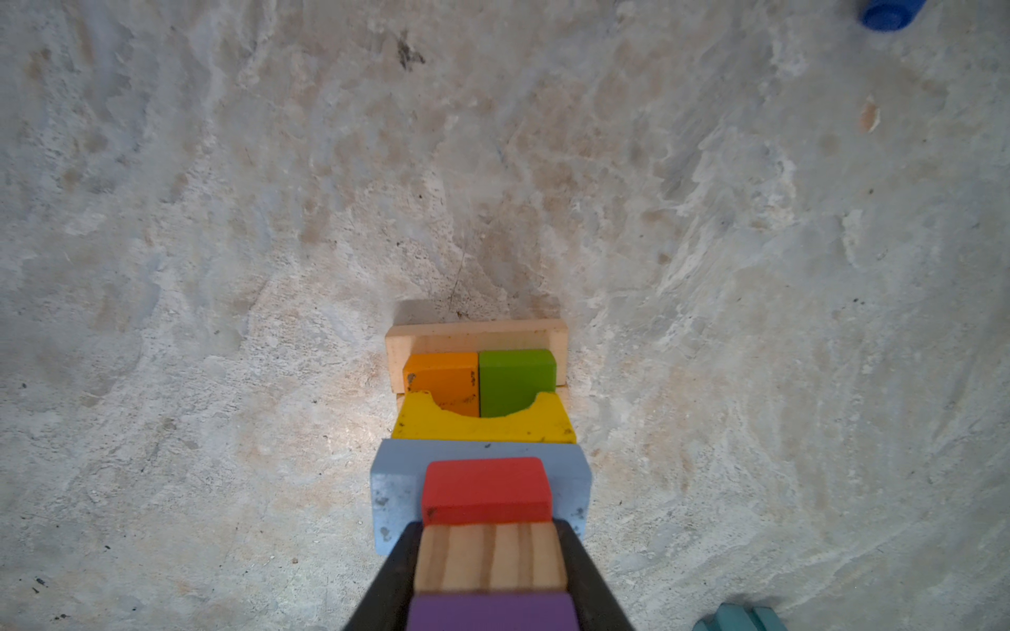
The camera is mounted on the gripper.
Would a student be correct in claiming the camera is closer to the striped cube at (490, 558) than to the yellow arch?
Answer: yes
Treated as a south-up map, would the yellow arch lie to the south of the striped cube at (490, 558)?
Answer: yes
